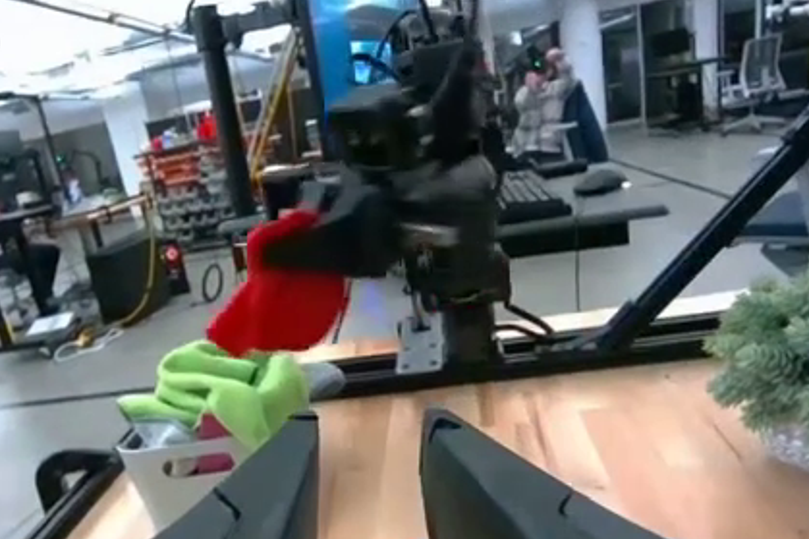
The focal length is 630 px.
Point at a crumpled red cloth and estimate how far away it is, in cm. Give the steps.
Location: (277, 298)
Endpoints: (248, 271), (342, 312)
Size in pixels = sqrt((342 - 248)^2 + (312 - 271)^2) = 103 px
True size ≈ 6.8 cm
Distance = focal length * true size / size in pixels = 630 * 6.8 / 103 = 41.6 cm
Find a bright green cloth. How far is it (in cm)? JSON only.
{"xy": [224, 391], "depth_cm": 46.0}
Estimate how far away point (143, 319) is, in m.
4.512
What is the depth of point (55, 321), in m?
4.268
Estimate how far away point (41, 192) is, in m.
4.029
